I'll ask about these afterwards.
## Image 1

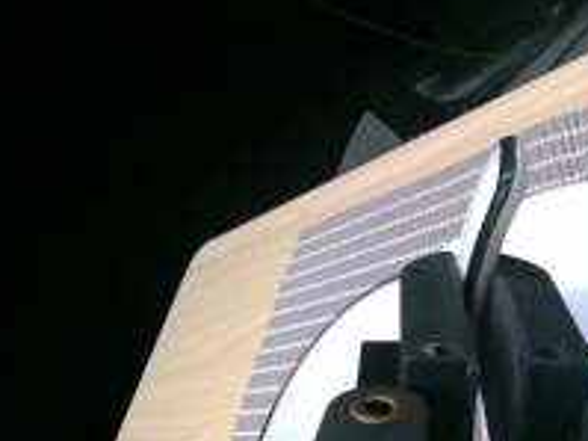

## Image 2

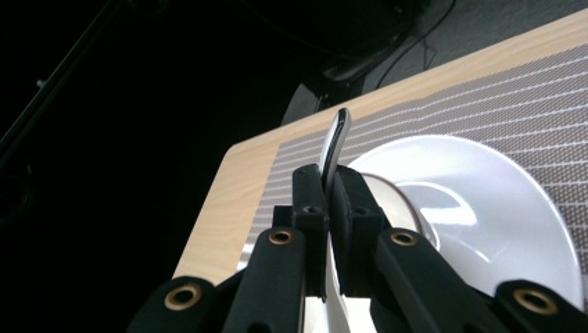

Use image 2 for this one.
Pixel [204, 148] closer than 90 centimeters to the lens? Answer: no
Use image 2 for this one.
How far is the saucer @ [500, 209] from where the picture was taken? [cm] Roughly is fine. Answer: It's roughly 18 centimeters from the lens.
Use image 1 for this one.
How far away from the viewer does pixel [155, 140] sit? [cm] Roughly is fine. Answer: It's roughly 133 centimeters from the lens.
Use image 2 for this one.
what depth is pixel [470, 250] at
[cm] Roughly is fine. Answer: I'd say 18 centimeters.
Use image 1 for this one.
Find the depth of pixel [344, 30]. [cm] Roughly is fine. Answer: 158 centimeters.
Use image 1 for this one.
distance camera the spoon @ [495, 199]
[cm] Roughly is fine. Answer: The depth is 11 centimeters.
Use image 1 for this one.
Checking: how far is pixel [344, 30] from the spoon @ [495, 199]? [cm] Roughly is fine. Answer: Straight line: 154 centimeters.
